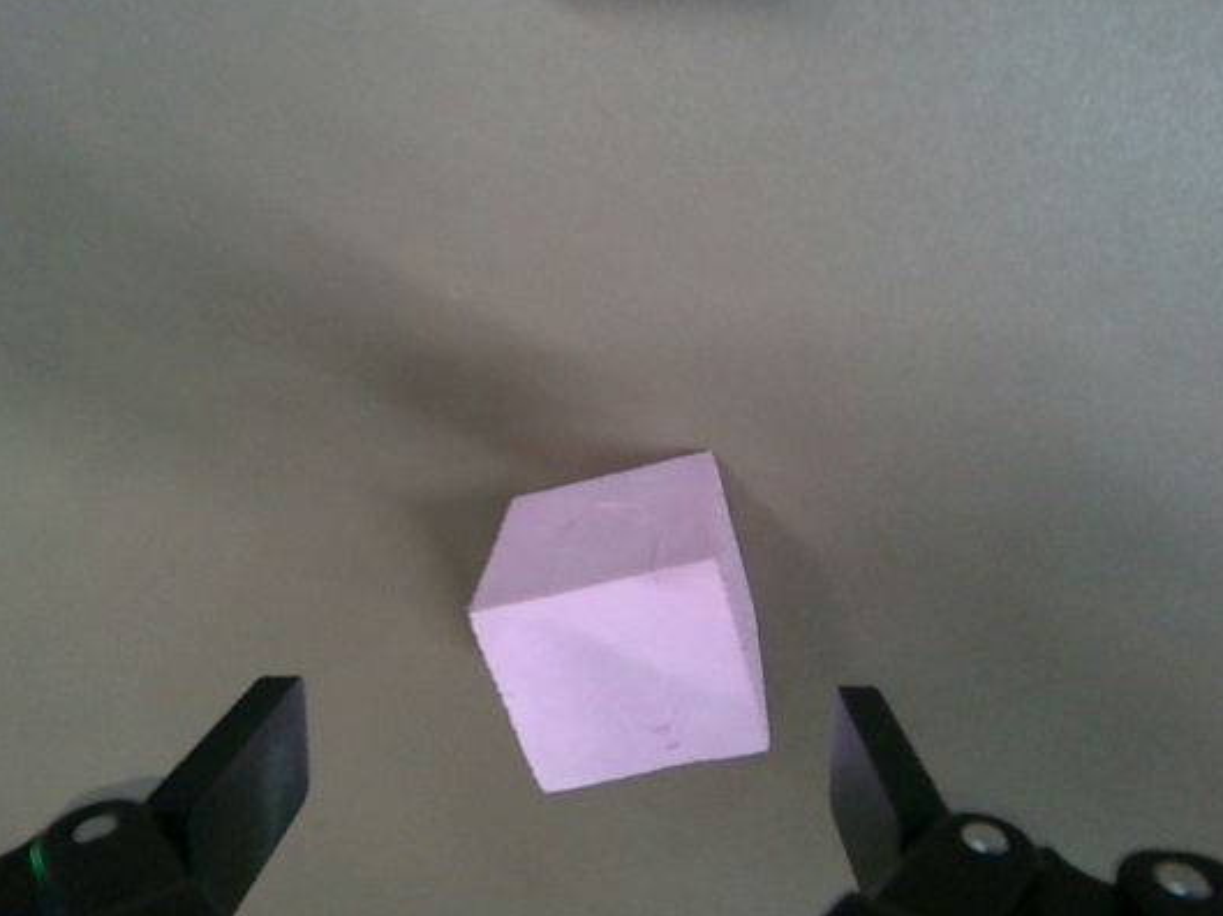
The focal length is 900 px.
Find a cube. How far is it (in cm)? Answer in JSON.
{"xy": [625, 625], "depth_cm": 21.4}
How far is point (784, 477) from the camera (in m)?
0.266
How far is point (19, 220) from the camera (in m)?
0.250
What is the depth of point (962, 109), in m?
0.227
